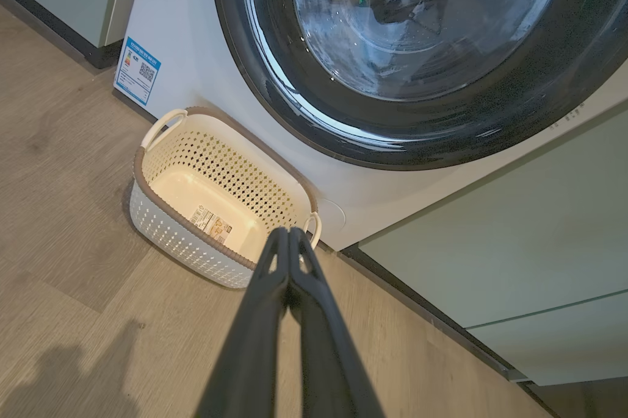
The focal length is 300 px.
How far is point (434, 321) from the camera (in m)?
0.855
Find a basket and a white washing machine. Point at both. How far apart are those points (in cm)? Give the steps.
Basket: at (221, 191), depth ≈ 61.6 cm
White washing machine: at (403, 80), depth ≈ 41.4 cm
Difference across the image ≈ 33.7 cm
Depth difference = 61.6 - 41.4 = 20.2 cm
Total distance = √(difference across the image² + depth difference²) = √(33.7² + 20.2²) = 39.3 cm
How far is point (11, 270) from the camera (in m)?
0.375
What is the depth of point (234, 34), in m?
0.406
